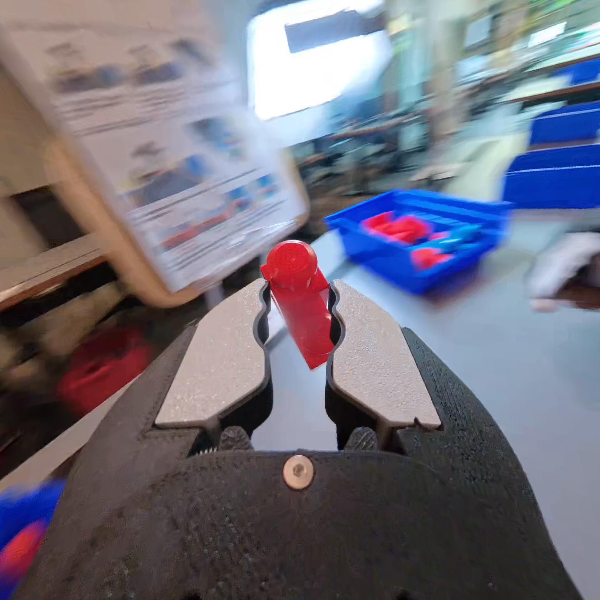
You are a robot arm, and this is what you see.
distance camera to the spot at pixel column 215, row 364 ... 78 millimetres
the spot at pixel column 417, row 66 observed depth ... 4596 millimetres
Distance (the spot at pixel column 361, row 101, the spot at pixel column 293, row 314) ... 5189 millimetres
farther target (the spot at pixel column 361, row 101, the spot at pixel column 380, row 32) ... The spot at pixel column 361, row 101
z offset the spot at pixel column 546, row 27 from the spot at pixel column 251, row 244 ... 3841 millimetres
